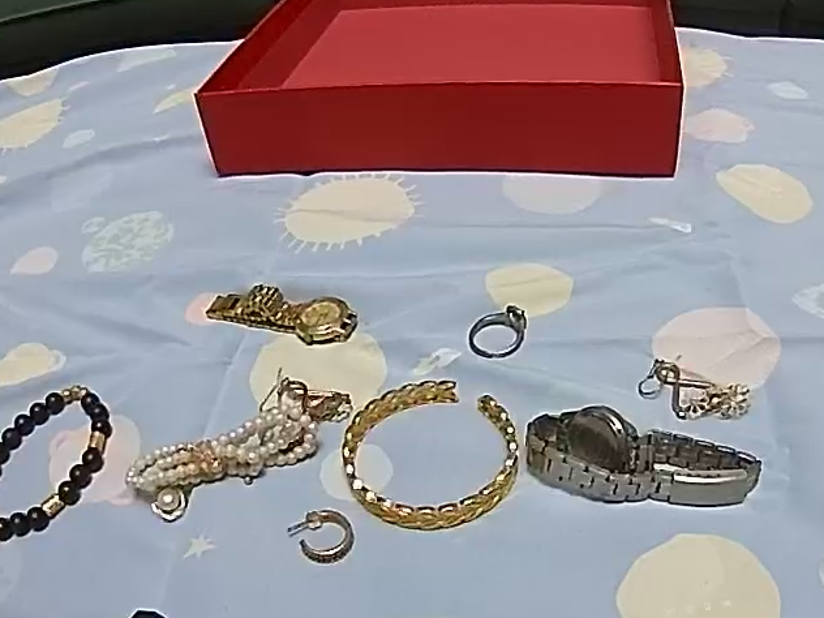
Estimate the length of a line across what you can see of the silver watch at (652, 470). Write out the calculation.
True span ~ 7.3 cm
Edges: (526, 431), (744, 500)
Apparent span = sqrt((744 - 526)**2 + (500 - 431)**2) = 229 px
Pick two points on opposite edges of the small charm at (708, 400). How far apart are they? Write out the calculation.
True span ~ 3.8 cm
Edges: (644, 380), (745, 413)
Apparent span = sqrt((745 - 644)**2 + (413 - 380)**2) = 106 px
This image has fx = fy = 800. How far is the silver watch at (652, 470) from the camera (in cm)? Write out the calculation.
Distance from the camera = focal length * true span / apparent span = 800 * 7.3 / 229 = 25.5 cm
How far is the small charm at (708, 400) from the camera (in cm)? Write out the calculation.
Distance from the camera = focal length * true span / apparent span = 800 * 3.8 / 106 = 28.7 cm
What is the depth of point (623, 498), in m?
0.246
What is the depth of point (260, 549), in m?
0.242
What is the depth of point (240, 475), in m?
0.262
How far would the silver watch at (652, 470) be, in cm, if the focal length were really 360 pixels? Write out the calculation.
Distance from the camera = focal length * true span / apparent span = 360 * 7.3 / 229 = 11.5 cm
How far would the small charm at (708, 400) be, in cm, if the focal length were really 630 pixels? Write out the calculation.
Distance from the camera = focal length * true span / apparent span = 630 * 3.8 / 106 = 22.6 cm
